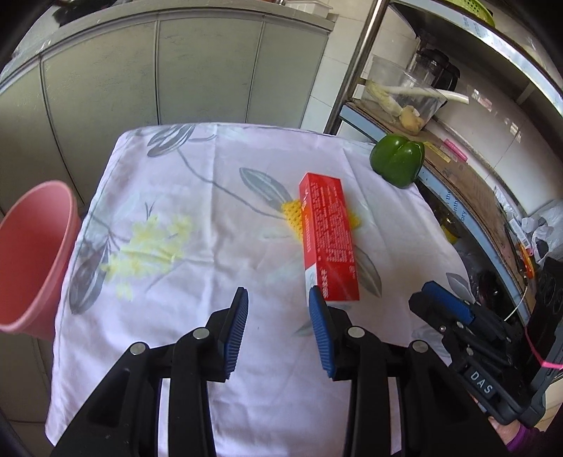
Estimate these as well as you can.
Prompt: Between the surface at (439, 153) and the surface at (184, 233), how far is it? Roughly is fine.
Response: The distance separating the surface at (184, 233) and the surface at (439, 153) is roughly 0.62 m.

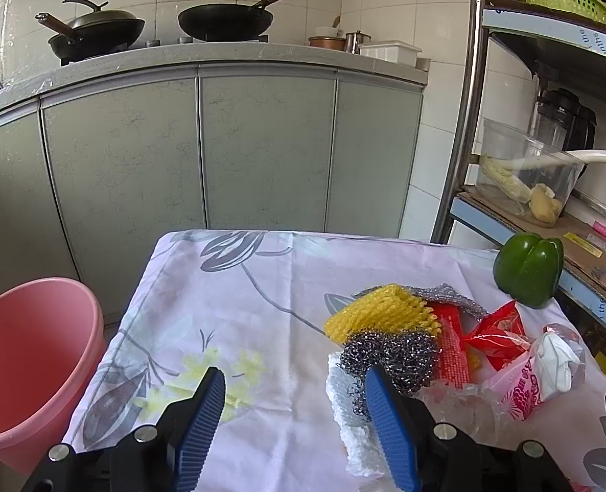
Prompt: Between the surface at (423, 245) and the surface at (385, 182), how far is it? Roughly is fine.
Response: The distance separating the surface at (385, 182) and the surface at (423, 245) is roughly 0.78 m.

